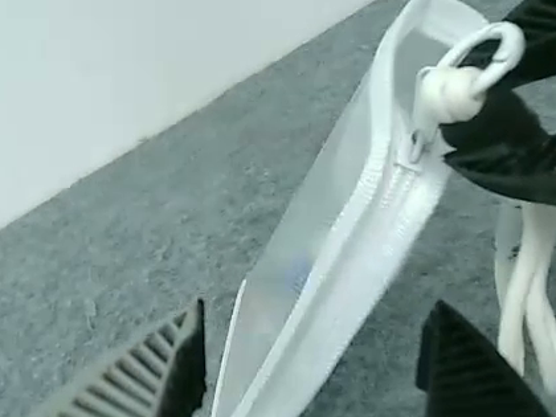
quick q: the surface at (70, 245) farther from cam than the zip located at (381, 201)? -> yes
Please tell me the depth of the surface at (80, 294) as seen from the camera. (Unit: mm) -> 404 millimeters
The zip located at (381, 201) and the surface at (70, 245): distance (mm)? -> 338 millimeters
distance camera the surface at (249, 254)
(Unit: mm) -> 387 millimeters
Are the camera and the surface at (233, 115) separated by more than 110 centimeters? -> no
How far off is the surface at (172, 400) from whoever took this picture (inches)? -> 3.8 inches
